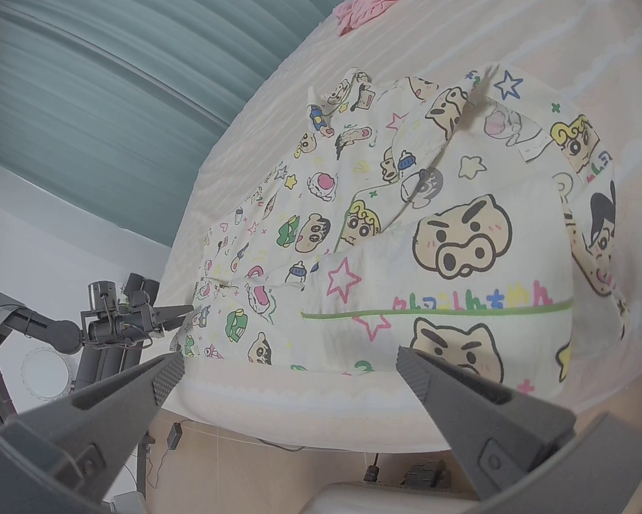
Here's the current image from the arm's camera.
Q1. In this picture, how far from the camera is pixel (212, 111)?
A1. The depth is 126.0 centimeters.

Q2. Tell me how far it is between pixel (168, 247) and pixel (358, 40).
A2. Somewhere around 263.1 centimeters.

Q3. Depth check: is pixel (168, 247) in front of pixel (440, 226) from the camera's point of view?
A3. No.

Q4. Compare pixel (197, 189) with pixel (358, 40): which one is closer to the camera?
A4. Pixel (358, 40) is closer to the camera.

